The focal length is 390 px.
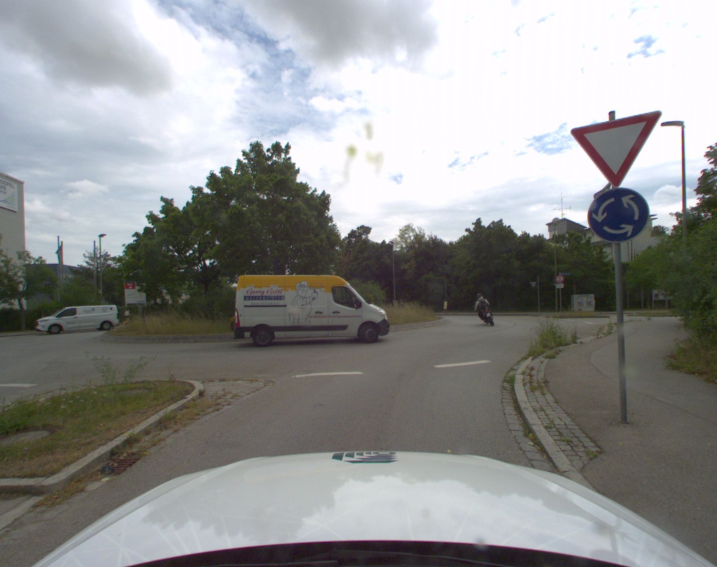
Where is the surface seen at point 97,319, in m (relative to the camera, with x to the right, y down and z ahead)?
(-19.58, 2.72, 29.15)

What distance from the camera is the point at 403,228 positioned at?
48934 mm

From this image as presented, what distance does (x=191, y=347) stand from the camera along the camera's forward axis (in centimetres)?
1416

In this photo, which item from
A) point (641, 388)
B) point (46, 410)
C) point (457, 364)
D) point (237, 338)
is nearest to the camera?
point (46, 410)

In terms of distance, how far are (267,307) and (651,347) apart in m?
11.0

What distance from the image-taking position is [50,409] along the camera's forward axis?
209 inches

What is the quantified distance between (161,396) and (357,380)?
3.39m

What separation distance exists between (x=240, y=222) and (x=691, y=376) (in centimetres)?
1595

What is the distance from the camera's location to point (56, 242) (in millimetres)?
35620

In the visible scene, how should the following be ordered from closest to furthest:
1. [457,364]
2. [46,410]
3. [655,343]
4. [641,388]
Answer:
1. [46,410]
2. [641,388]
3. [457,364]
4. [655,343]

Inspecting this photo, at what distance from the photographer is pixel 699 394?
17.0 feet

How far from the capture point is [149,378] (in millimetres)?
8182

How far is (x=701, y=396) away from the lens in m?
5.11

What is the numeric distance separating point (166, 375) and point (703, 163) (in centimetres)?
897

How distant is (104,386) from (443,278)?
40.3 m

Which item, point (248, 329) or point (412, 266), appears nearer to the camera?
point (248, 329)

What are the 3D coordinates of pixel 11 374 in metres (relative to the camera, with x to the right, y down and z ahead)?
(-8.53, 2.20, 9.52)

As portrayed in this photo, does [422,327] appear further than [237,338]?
Yes

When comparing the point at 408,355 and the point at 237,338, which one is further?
the point at 237,338

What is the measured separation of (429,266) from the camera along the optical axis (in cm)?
4600

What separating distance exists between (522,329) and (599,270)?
24283 mm

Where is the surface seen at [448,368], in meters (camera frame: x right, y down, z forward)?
(1.97, 1.85, 8.50)

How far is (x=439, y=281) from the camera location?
44.7 m
